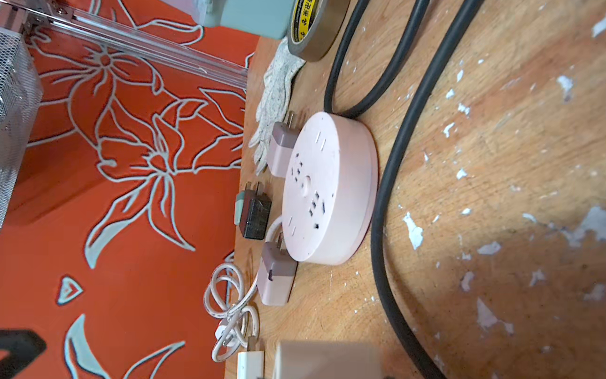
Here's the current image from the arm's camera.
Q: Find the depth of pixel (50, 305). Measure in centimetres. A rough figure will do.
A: 53 centimetres
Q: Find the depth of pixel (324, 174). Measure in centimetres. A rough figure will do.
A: 21 centimetres
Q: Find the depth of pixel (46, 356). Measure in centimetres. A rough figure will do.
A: 50 centimetres
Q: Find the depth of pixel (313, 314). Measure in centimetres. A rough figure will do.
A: 25 centimetres
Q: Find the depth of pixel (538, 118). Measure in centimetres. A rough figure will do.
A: 11 centimetres
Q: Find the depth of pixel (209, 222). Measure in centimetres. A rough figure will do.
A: 67 centimetres
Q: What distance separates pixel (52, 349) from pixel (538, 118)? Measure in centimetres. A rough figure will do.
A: 67 centimetres
